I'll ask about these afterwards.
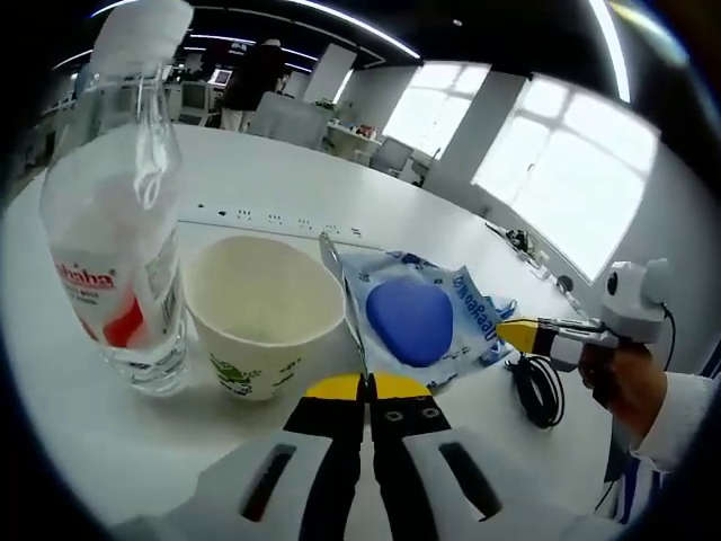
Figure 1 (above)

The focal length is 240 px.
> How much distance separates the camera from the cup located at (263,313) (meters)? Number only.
0.131
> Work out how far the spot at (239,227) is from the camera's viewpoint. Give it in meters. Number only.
0.243
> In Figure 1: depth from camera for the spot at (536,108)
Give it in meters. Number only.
1.671
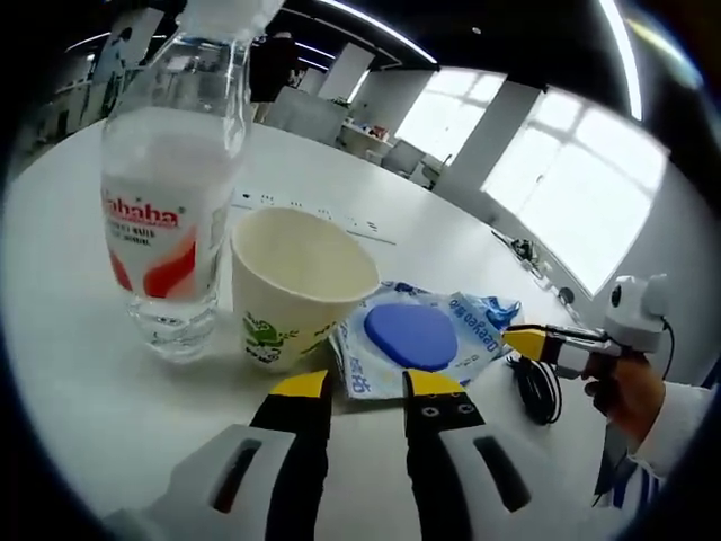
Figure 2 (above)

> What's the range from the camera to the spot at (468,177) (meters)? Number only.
2.626
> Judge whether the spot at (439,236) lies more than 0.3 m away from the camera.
Yes
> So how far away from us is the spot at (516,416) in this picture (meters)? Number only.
0.190
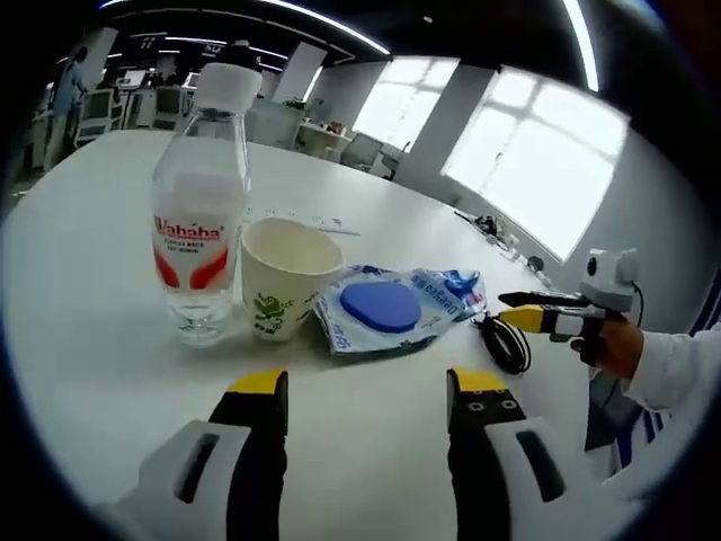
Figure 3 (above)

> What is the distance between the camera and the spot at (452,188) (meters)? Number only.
2.498
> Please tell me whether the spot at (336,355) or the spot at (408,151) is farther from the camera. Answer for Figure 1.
spot at (408,151)
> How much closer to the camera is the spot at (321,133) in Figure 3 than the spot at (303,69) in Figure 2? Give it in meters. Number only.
0.865
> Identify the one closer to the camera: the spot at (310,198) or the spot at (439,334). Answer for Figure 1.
spot at (439,334)
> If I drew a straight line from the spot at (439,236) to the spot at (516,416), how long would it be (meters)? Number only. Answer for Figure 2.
0.423
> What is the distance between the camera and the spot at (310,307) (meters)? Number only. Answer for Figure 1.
0.119
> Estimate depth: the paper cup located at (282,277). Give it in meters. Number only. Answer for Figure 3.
0.133
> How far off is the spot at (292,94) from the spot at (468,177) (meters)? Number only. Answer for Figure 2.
2.303
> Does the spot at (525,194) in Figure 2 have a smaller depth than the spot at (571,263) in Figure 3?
No
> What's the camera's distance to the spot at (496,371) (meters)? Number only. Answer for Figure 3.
0.266
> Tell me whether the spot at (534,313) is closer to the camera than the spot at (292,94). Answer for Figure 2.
Yes
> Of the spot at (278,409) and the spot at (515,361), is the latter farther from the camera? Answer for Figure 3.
Yes
